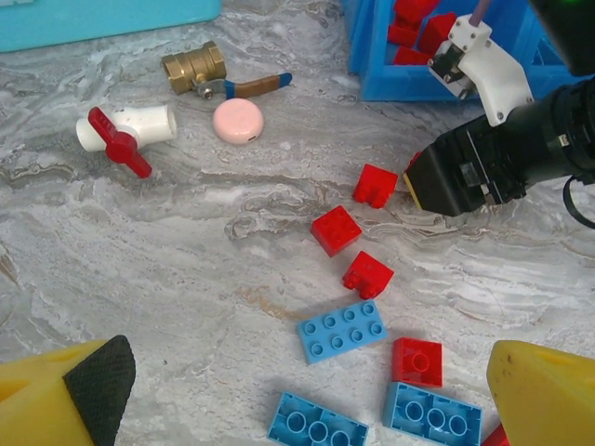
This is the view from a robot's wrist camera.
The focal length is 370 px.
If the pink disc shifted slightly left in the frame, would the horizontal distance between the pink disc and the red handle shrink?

yes

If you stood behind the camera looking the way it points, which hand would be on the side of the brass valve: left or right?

left

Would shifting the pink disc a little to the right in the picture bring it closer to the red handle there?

no

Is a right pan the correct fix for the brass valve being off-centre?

no

